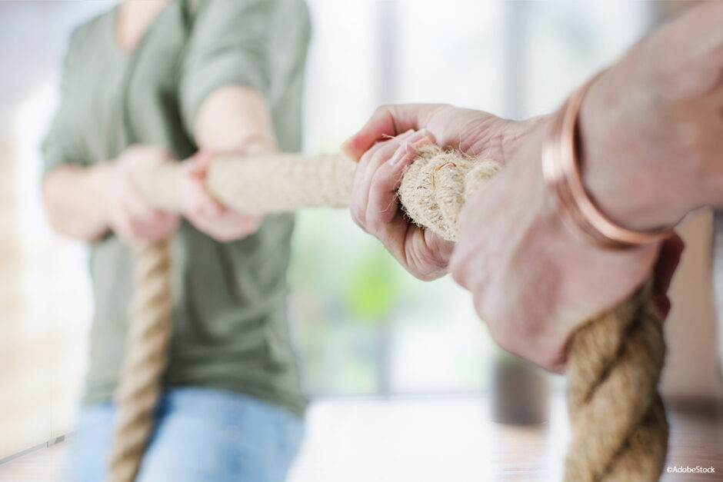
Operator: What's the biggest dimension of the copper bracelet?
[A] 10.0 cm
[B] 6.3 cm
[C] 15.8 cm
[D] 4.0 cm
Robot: B
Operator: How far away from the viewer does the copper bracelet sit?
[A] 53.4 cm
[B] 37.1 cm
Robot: B
